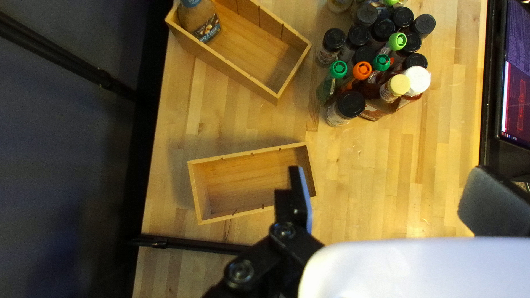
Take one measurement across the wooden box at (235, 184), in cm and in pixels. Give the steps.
Actual size ~ 26.1 cm
Opposite edges: (192, 193), (311, 171)
Size in pixels = sqrt((311 - 192)**2 + (193 - 171)**2) = 121 px
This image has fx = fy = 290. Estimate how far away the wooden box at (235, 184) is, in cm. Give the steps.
Depth = focal length * actual size / size in pixels = 290 * 26.1 / 121 = 62.6 cm
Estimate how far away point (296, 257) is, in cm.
9.4
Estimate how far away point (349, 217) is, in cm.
67.1
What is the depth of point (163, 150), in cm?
68.5
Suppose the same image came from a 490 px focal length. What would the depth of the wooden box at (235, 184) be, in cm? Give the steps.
Depth = focal length * actual size / size in pixels = 490 * 26.1 / 121 = 105.7 cm
